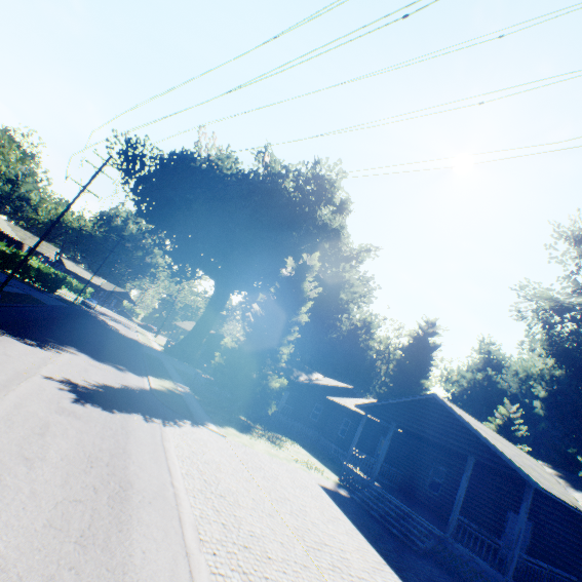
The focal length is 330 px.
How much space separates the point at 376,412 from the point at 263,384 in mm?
8182

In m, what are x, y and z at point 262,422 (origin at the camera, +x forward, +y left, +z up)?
(28.43, 2.41, -11.29)

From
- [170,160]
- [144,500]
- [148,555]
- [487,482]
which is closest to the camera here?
[148,555]

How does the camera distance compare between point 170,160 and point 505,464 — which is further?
point 170,160

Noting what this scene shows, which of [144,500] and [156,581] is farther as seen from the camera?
[144,500]

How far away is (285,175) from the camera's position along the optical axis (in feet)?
179

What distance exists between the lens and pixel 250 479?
11745 mm

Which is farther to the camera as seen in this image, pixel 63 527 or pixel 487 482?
pixel 487 482

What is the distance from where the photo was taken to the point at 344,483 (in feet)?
65.1

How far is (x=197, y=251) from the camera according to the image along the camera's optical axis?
139 feet

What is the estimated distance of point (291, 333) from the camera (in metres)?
24.7

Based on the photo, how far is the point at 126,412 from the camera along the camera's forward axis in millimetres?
12016

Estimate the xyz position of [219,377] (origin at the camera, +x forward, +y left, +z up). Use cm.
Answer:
(2425, 519, -630)

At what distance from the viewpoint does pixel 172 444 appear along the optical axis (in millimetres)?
11048

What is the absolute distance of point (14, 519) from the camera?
477 centimetres

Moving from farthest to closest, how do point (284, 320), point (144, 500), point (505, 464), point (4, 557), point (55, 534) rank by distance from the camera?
point (284, 320), point (505, 464), point (144, 500), point (55, 534), point (4, 557)

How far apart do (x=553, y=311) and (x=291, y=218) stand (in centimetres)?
3049

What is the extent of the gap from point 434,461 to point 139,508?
20343 millimetres

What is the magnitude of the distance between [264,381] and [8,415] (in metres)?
17.2

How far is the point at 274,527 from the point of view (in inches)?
348

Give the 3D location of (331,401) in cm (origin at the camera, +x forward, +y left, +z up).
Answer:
(3415, -423, -1154)

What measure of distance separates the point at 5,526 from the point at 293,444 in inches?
882

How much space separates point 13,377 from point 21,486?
576cm
